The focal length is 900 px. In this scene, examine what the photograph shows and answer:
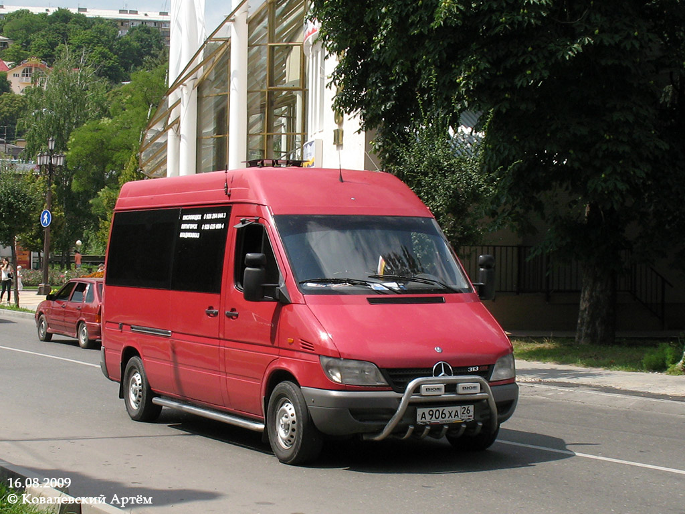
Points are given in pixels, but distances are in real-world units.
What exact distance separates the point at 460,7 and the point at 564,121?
9.55 ft

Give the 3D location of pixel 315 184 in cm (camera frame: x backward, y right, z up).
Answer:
(-859, -26, 69)

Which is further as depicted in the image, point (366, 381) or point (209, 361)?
point (209, 361)

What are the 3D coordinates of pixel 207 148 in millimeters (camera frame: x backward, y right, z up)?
(-39469, -5892, 4751)

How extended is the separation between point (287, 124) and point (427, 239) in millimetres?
26858

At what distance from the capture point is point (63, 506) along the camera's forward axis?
17.3 ft

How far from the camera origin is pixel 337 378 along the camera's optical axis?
711 centimetres

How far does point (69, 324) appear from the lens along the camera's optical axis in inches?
806

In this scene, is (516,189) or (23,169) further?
(23,169)

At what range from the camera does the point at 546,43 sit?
15195 mm

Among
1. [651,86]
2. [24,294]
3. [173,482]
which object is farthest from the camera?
[24,294]

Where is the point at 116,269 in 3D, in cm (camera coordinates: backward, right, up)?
(-1100, -275, -15)

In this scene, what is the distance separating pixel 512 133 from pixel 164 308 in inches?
348

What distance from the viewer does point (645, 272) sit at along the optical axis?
83.0 ft

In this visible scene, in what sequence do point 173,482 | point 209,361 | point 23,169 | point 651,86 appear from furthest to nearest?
point 23,169 > point 651,86 > point 209,361 > point 173,482

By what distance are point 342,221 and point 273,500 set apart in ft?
9.19

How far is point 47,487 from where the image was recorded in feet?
18.6

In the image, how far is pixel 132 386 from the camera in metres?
10.4

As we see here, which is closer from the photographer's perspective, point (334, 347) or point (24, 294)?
point (334, 347)

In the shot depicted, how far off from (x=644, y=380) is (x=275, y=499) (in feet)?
29.9

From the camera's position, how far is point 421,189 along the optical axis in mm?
16797

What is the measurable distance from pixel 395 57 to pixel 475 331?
10.4 metres

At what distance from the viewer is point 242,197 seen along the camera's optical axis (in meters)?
8.61
